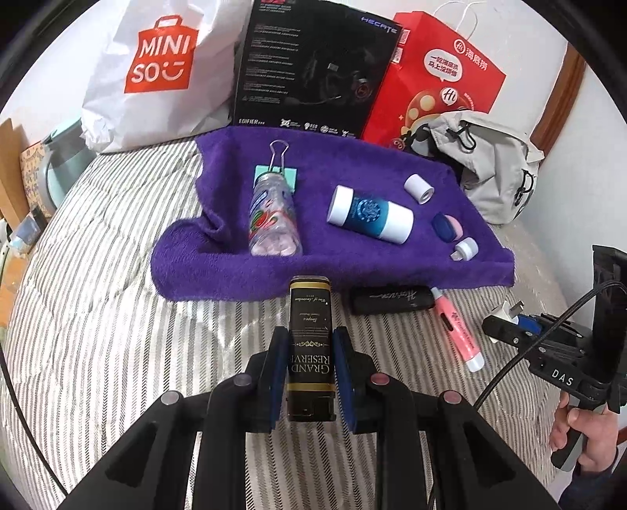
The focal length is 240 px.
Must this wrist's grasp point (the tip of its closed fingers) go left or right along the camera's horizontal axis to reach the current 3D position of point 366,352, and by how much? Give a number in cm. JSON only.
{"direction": "right", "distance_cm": 4.0}

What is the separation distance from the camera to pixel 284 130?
9.97 inches

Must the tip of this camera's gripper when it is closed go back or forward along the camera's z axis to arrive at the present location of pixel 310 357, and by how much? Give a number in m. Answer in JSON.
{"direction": "back", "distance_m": 0.023}

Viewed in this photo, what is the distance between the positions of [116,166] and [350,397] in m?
0.358

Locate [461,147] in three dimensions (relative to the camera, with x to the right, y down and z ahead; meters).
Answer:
(0.225, -0.185, 0.269)

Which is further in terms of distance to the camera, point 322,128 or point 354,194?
point 322,128

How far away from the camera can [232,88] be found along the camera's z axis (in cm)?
25.6

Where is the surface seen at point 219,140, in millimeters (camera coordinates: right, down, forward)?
(-97, -142, 219)

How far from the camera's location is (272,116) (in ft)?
0.989

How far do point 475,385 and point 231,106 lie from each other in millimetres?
451

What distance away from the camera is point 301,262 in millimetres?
145

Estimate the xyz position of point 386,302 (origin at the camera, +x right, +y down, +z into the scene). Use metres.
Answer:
(0.057, 0.023, 0.172)

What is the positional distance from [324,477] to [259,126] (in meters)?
0.411

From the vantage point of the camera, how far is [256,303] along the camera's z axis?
0.163 meters

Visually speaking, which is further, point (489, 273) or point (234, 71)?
point (234, 71)

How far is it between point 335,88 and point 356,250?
0.840 feet

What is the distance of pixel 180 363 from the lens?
127 millimetres

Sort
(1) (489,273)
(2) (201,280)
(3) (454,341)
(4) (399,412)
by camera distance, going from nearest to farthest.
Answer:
1. (4) (399,412)
2. (2) (201,280)
3. (3) (454,341)
4. (1) (489,273)

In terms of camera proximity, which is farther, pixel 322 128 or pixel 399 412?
pixel 322 128

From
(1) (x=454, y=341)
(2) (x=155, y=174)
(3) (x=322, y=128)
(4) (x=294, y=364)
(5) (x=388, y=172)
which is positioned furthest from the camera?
(3) (x=322, y=128)

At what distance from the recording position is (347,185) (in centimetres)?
26.4

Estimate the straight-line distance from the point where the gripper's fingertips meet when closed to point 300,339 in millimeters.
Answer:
19

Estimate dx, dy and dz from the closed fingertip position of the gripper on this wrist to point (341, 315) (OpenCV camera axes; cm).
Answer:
(2.3, -0.4, 4.2)

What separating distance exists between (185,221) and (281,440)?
14.5cm

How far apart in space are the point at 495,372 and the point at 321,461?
0.181 m

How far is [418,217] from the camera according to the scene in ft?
0.864

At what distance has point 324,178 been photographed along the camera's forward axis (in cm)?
26.2
